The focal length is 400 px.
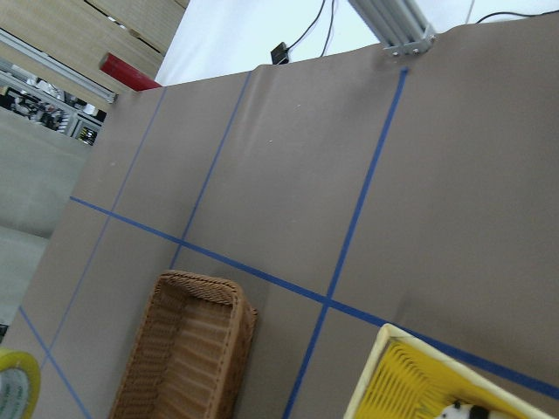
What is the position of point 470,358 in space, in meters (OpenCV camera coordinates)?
(0.192, 0.151, 0.404)

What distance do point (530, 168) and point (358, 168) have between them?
0.22m

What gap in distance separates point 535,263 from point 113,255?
924 mm

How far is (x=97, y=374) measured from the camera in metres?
0.88

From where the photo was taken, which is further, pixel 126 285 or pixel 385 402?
pixel 126 285

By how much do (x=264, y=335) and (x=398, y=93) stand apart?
1.329ft

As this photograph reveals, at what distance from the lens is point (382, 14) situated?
1.770 feet

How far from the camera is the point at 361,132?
0.61 meters

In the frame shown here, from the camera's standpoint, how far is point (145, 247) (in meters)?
0.93

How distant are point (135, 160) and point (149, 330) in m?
0.58

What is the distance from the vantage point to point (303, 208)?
633 mm

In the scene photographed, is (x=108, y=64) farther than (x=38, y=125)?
No

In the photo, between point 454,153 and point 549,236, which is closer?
point 549,236

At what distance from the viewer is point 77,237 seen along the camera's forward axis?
1235mm

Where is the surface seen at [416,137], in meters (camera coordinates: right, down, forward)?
(0.182, -0.094, 0.537)

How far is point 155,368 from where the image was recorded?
27.69 inches

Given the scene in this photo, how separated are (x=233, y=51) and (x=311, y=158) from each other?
0.56 metres

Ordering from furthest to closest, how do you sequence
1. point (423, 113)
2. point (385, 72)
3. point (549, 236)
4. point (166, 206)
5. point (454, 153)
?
point (166, 206), point (385, 72), point (423, 113), point (454, 153), point (549, 236)

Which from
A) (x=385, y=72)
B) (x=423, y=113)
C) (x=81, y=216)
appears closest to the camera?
(x=423, y=113)

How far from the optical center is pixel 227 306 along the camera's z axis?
0.66 m

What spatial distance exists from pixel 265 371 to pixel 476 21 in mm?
580

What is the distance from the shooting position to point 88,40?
1.74 metres

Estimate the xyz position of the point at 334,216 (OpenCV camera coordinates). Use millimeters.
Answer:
(80, 13, 584)
